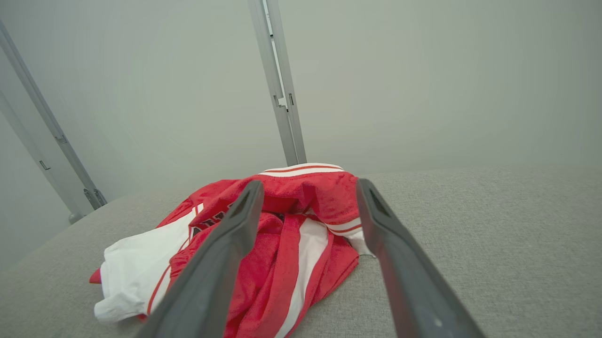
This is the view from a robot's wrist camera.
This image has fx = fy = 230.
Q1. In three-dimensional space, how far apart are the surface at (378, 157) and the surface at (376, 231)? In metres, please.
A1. The distance is about 0.689 metres.

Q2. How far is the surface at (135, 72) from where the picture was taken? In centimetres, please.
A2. That's 78.1 centimetres.

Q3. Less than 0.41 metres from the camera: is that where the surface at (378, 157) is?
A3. No

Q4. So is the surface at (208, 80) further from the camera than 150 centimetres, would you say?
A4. No

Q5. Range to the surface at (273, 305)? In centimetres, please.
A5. About 18.3 centimetres from the camera.

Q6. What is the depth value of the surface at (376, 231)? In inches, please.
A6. I'd say 3.3 inches.

